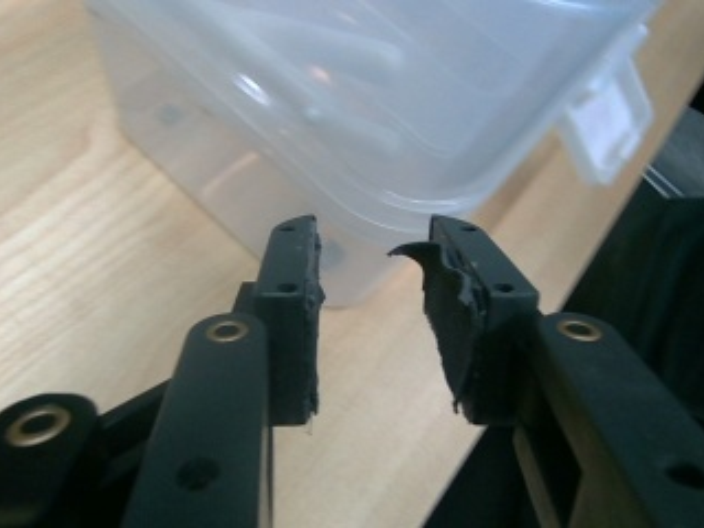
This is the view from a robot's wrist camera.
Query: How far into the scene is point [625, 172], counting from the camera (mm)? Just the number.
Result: 338
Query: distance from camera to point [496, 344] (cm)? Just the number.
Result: 8.4
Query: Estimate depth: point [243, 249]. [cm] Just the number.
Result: 24.3
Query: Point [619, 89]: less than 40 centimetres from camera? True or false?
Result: True
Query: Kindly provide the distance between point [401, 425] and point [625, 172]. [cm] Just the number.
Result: 24.4
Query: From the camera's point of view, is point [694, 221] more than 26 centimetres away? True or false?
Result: True
